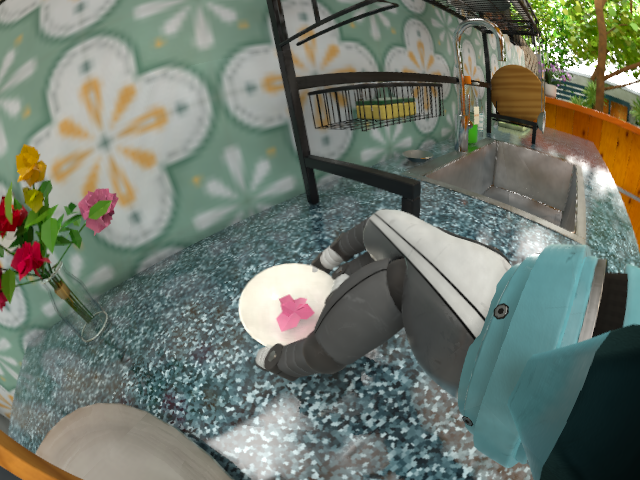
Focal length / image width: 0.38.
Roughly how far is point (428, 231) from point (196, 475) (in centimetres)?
22.7

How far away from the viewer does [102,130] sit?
0.769 ft

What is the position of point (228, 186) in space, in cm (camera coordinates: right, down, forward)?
(-16.1, -9.4, 40.0)

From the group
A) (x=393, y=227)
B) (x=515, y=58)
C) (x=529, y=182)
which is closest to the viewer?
(x=393, y=227)

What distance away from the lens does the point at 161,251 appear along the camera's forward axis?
368 mm

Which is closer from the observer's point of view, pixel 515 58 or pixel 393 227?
pixel 393 227

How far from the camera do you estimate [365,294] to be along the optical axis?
0.273ft

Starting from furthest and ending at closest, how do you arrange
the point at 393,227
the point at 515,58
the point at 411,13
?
1. the point at 515,58
2. the point at 411,13
3. the point at 393,227

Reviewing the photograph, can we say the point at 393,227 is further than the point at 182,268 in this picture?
No

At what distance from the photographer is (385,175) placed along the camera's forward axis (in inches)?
10.24

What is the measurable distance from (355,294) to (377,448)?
0.131 m

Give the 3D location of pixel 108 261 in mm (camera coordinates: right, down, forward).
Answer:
(-369, 38, 309)

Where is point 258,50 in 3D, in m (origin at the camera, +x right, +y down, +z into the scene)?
(-0.106, -0.327, 0.321)

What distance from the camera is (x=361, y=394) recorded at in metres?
0.159

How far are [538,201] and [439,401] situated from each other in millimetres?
923

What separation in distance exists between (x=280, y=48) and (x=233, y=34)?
0.324 feet

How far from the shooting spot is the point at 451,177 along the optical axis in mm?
552

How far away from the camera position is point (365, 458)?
0.115m

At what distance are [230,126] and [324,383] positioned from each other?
0.390 meters

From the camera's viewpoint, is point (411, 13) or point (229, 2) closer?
point (229, 2)

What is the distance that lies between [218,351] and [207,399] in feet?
0.174

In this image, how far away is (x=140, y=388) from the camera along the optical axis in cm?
17.0

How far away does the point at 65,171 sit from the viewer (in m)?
0.215
